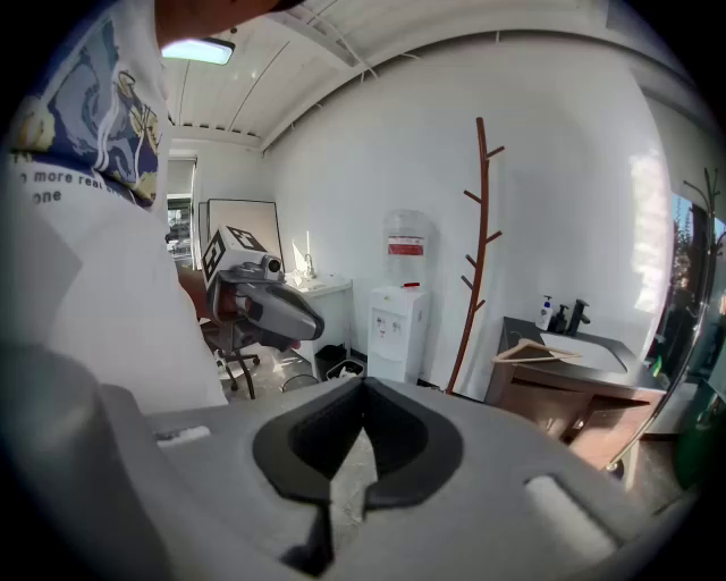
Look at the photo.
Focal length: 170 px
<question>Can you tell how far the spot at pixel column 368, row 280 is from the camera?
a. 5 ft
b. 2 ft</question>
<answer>a</answer>
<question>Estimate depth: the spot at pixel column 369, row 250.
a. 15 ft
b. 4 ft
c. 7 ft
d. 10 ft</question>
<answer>b</answer>
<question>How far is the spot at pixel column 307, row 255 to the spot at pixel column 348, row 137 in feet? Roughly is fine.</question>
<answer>4 ft.</answer>
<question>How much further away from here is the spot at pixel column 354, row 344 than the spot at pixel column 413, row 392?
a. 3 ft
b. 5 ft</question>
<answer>b</answer>
